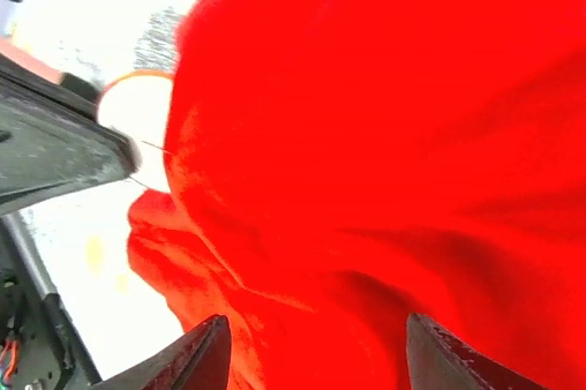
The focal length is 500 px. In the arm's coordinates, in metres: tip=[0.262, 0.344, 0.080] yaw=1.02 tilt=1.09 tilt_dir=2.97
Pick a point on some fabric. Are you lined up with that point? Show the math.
Fabric: at (496, 156)
Spot straight below the gripper: (408, 320)
Error right in the image: about 0.036 m
Error up in the image: about 0.060 m
Image right, in the arm's axes = (cos(yaw), sin(yaw)) = (cos(1.02), sin(1.02)) = (0.523, 0.852)
Image up, in the arm's axes = (-sin(yaw), cos(yaw)) = (-0.852, 0.523)
Move = error right * image right + error up * image up = 0.036 * (0.523, 0.852) + 0.060 * (-0.852, 0.523) = (-0.032, 0.062) m
Goal = tip + move = (0.262, 0.344) + (-0.032, 0.062) = (0.230, 0.406) m
Distance to move = sqrt((-0.032)^2 + 0.062^2) = 0.070 m
Lined up (within 0.02 m)? 0.070 >= 0.02, so no
